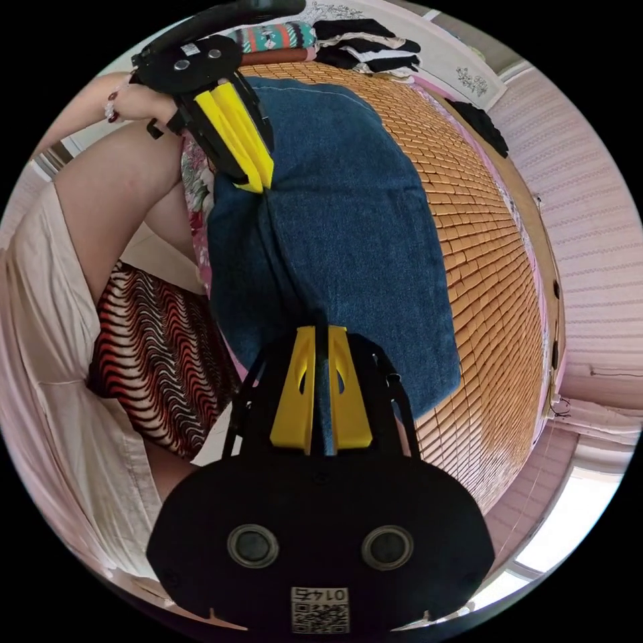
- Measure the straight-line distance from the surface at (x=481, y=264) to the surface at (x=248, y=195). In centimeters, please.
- 42.4 cm.
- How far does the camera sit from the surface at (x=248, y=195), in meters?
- 0.139 m.
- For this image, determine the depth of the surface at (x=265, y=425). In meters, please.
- 0.063 m.
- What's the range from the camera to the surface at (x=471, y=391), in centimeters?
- 26.1 cm.
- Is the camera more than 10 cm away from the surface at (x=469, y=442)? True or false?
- True.
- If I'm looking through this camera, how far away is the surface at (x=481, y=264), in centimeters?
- 28.7 cm.
